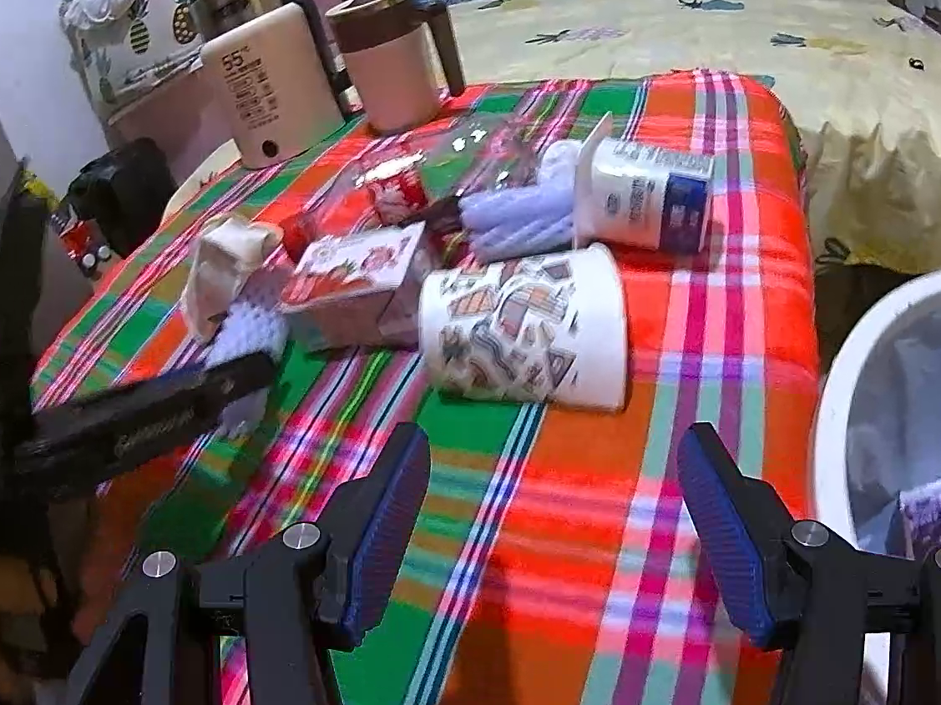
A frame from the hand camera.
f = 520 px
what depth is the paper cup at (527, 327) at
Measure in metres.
Looks like 0.192 m.
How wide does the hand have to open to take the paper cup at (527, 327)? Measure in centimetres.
Best guess: 7.8 cm.
